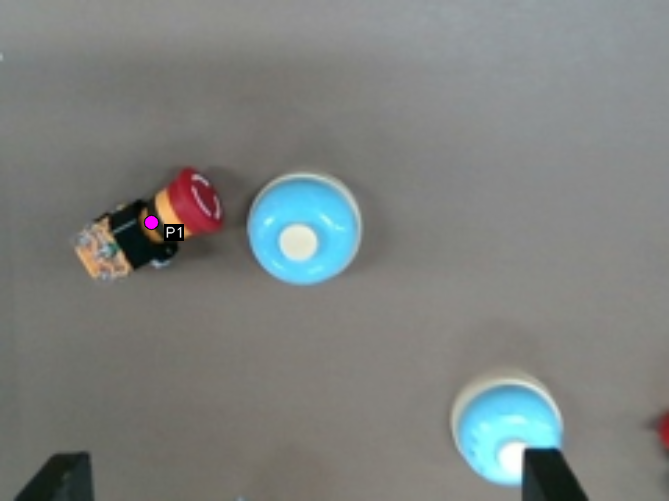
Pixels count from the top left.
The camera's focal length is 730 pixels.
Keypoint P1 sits 39.5 centimetres from the camera.
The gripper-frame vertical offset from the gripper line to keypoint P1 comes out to 2.0 centimetres up.
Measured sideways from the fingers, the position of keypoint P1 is 9.7 centimetres to the left.
